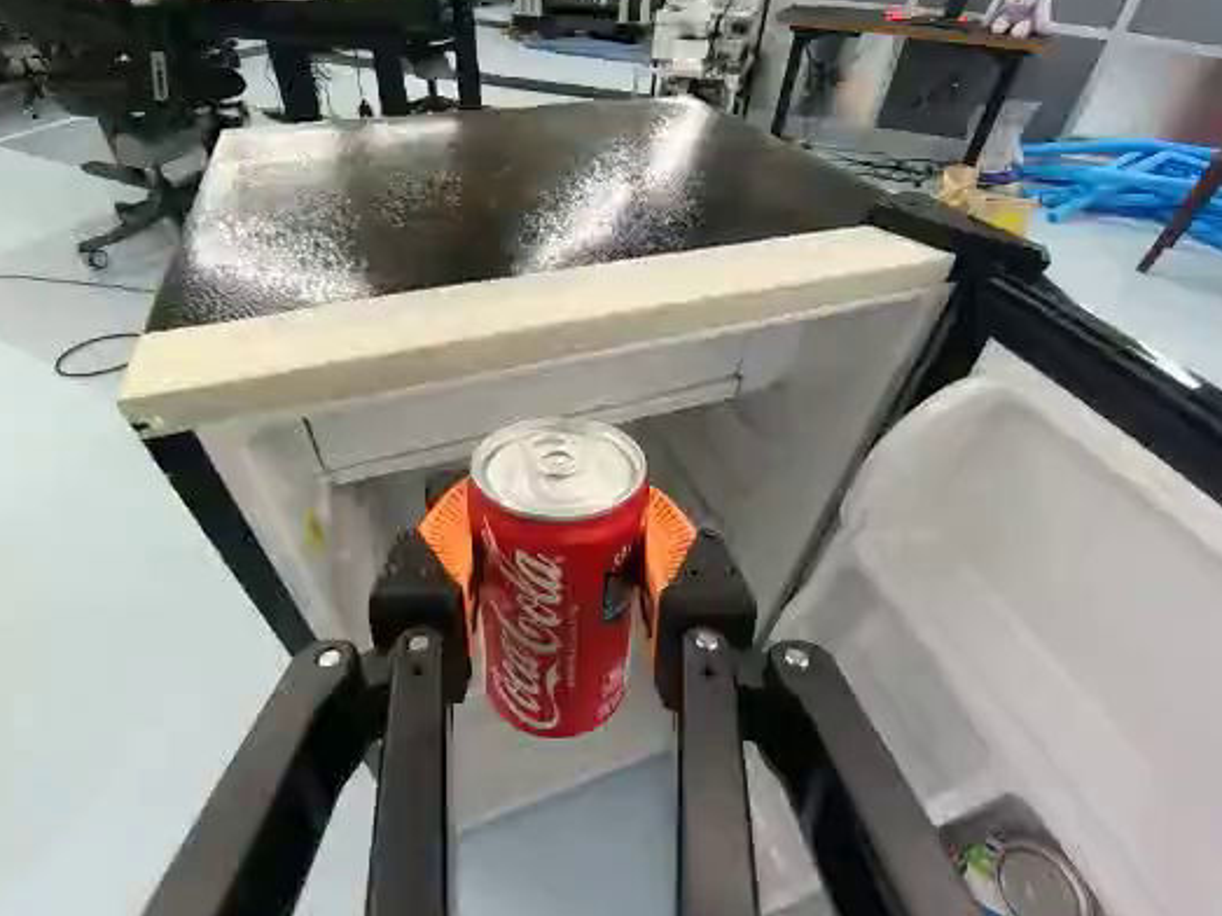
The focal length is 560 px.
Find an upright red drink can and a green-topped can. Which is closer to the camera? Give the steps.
Upright red drink can: pixel (557, 615), depth: about 18.1 cm
Green-topped can: pixel (1033, 891), depth: about 31.1 cm
Comparison: 18.1 < 31.1
Closer: upright red drink can
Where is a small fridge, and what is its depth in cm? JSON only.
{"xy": [561, 332], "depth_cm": 27.2}
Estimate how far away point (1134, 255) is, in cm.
217.8
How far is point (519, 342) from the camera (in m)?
0.267
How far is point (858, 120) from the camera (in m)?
2.957
